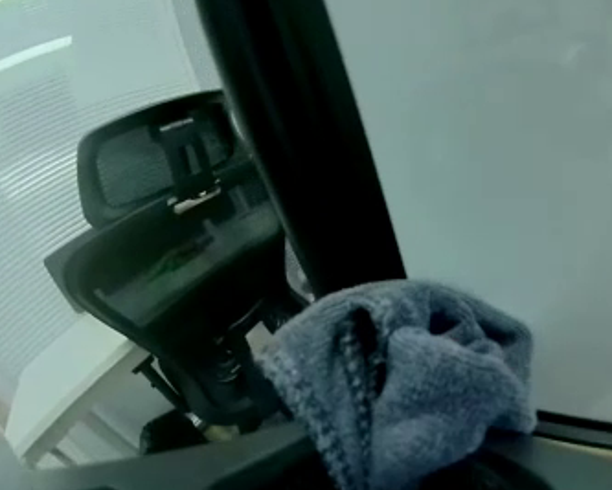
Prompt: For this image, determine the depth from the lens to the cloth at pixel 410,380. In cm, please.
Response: 6.1 cm

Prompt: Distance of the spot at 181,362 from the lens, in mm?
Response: 673 mm

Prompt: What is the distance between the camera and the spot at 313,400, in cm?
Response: 6.2 cm

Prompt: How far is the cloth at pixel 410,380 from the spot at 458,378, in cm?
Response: 1.3 cm

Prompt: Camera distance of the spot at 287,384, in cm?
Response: 6.1 cm

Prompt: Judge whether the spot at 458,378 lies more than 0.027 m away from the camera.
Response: yes

